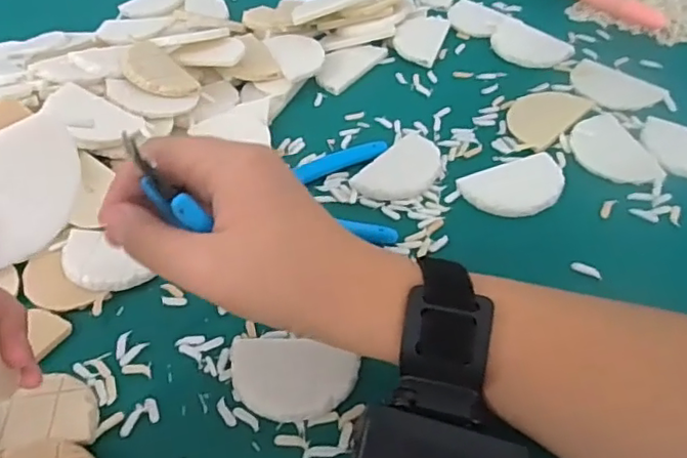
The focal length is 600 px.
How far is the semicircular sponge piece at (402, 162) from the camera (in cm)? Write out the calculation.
Edges: (366, 198), (434, 143)
Physical size ≈ 6.1 cm
Apparent size = √((434 − 366)² + (198 − 143)²) = 87 px
Depth = focal length × physical size / apparent size = 600 × 6.1 / 87 = 42.1 cm
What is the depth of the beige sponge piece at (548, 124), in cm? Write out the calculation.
Edges: (524, 147), (581, 96)
Physical size ≈ 5.6 cm
Apparent size = √((581 − 524)² + (147 − 96)²) = 76 px
Depth = focal length × physical size / apparent size = 600 × 5.6 / 76 = 44.2 cm
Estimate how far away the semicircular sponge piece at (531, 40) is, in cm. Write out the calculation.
Edges: (496, 26), (568, 60)
Physical size ≈ 6.8 cm
Apparent size = √((568 − 496)² + (60 − 26)²) = 80 px
Depth = focal length × physical size / apparent size = 600 × 6.8 / 80 = 51.0 cm
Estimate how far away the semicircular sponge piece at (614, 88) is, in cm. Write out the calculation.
Edges: (573, 67), (667, 100)
Physical size ≈ 7.6 cm
Apparent size = √((667 − 573)² + (100 − 67)²) = 100 px
Depth = focal length × physical size / apparent size = 600 × 7.6 / 100 = 45.6 cm
